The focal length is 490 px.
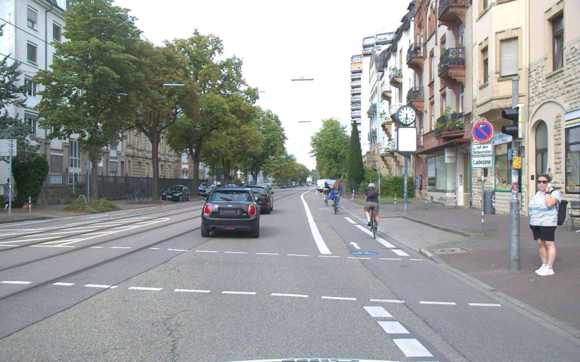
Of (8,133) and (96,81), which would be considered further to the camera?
(96,81)

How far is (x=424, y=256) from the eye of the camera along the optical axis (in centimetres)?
1102

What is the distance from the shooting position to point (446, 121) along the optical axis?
30034 millimetres

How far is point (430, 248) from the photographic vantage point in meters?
11.7

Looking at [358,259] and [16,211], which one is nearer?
[358,259]

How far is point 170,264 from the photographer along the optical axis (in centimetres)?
945

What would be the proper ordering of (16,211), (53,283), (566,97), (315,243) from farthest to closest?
(16,211), (566,97), (315,243), (53,283)

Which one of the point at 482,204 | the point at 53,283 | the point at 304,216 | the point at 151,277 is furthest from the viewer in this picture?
the point at 482,204

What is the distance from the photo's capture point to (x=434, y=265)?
9.69m

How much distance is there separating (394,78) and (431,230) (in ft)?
111

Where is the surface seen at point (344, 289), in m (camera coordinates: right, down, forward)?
(0.76, 1.62, 7.41)

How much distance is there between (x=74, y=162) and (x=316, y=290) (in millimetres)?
46067

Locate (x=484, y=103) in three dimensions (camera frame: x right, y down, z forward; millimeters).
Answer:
(8504, -3174, 21873)

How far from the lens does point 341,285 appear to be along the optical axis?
7594 mm

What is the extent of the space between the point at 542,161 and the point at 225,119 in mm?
33313

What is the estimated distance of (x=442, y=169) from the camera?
33.7m

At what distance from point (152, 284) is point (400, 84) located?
45.4m

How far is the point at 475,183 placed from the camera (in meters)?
27.9

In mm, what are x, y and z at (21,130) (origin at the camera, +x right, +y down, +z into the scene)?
(-14634, -2417, 26154)

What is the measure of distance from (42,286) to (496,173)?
68.7 ft

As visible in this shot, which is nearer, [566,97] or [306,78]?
[566,97]

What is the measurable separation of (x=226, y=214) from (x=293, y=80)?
2424 centimetres

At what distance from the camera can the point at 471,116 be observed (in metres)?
27.2
